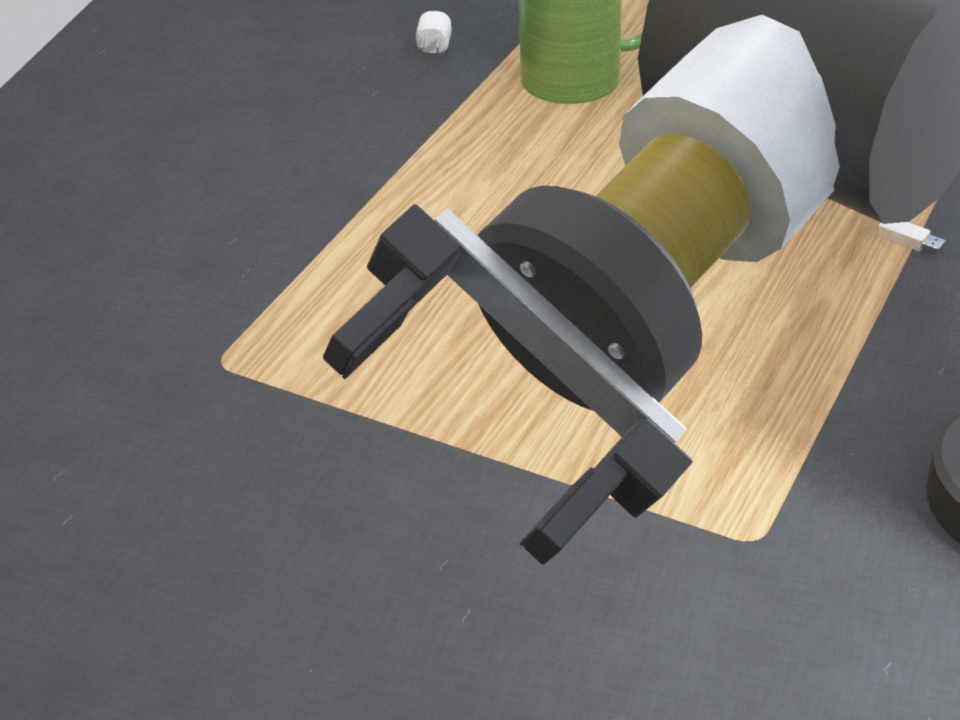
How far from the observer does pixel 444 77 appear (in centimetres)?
130.2

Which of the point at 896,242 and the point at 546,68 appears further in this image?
the point at 546,68

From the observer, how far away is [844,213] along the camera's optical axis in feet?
3.752

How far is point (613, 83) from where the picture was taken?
4.178 ft

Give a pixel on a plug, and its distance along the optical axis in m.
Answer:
(911, 236), 1.104 m

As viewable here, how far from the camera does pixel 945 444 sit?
914mm

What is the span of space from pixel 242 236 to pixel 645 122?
2.225ft

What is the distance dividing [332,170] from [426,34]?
17.8 centimetres

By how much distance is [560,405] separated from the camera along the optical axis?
3.281ft

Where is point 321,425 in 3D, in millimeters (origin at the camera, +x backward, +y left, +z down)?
(-993, 97, 40)

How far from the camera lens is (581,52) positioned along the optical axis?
1236 mm

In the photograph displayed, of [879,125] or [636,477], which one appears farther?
[879,125]

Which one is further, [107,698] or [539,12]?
[539,12]

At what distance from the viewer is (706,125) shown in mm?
485

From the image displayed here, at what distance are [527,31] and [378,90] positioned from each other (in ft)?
0.430

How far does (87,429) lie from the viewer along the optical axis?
39.26 inches

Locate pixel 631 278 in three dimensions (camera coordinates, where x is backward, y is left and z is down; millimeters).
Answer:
(-444, -41, -22)

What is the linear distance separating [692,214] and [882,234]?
0.678m
